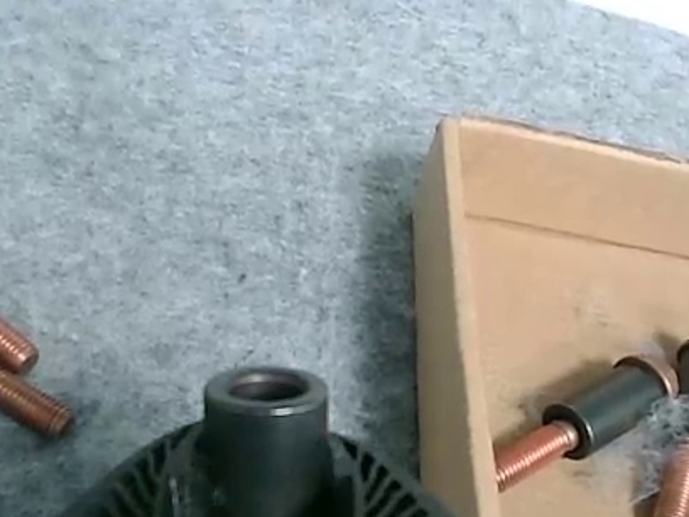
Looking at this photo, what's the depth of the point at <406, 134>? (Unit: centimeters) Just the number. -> 31.2
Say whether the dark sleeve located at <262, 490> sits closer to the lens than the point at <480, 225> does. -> Yep
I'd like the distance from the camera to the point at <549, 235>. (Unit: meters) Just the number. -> 0.288
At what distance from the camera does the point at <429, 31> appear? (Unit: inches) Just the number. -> 14.5
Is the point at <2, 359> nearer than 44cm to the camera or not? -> Yep
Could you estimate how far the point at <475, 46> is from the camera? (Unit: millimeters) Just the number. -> 370
